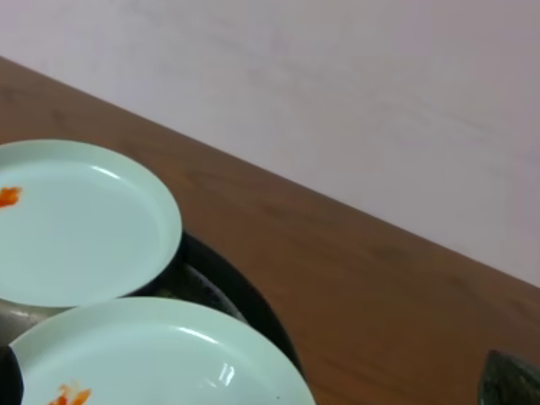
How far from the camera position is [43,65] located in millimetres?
677

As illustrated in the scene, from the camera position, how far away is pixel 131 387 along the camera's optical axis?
270mm

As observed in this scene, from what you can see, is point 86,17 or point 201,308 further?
point 86,17

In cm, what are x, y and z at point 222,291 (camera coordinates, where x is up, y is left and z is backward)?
(-7.3, 3.9, -38.0)

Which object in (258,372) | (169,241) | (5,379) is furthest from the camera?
(169,241)

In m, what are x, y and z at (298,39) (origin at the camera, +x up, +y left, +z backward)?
(0.196, -0.033, -0.570)

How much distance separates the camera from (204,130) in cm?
64.4

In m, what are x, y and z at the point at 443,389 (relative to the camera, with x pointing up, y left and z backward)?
(-0.150, -0.138, -0.372)

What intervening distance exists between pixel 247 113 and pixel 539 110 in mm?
341

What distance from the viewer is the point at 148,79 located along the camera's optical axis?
64.0 cm

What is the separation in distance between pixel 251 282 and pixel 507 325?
0.283 meters

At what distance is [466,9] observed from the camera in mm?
518

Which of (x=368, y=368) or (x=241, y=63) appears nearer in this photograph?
(x=368, y=368)

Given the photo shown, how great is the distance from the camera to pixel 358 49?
21.95 inches

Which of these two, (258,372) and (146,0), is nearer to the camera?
(258,372)

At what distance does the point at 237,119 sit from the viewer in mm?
625

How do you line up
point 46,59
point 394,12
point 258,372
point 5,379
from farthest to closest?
point 46,59 → point 394,12 → point 258,372 → point 5,379

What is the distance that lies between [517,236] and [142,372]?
0.498 metres

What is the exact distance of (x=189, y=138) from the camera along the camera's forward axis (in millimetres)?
652

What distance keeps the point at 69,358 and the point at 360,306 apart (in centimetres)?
26.3

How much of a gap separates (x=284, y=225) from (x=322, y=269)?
78 mm

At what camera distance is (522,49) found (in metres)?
0.519

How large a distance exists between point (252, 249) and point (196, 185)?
0.121 meters
